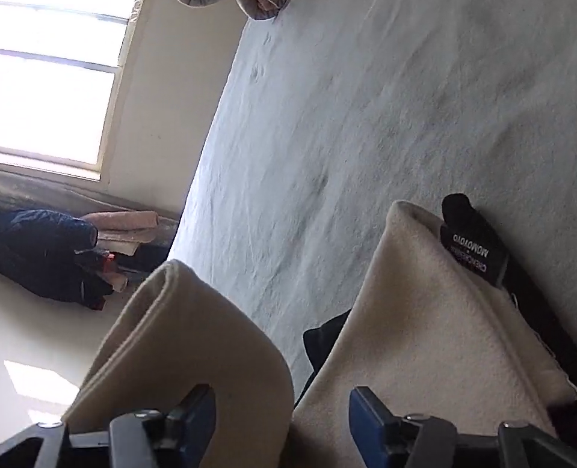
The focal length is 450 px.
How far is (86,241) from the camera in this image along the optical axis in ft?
7.74

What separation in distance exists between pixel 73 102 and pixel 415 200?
2.65m

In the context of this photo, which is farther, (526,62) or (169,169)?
(169,169)

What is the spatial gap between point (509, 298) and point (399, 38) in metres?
0.24

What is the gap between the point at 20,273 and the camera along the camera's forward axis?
7.703ft

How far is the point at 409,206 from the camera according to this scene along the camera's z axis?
0.701ft

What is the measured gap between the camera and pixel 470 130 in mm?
222

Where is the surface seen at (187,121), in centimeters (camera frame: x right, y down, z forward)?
(-56.8, -64.9, 245.7)

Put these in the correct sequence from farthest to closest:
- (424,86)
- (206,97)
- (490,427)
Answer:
(206,97), (424,86), (490,427)

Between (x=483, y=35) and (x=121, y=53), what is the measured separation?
2.43m

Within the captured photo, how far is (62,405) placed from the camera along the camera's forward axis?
6.464 feet

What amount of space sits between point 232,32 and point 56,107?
1.15m

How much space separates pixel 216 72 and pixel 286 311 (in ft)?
7.09

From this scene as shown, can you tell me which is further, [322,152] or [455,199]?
[322,152]

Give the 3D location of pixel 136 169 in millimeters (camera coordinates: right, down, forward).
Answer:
(-904, -405, 2573)

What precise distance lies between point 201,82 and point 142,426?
246.0cm

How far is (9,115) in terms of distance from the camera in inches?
92.21

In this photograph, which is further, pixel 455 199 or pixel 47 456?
pixel 455 199

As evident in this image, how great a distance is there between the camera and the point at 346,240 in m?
0.34

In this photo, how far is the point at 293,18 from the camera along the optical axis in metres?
0.69

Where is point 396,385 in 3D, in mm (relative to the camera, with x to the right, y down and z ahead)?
(49, 68, 190)

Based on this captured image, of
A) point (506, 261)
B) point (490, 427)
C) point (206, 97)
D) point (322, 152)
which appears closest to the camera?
point (490, 427)

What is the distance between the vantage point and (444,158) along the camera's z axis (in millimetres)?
240
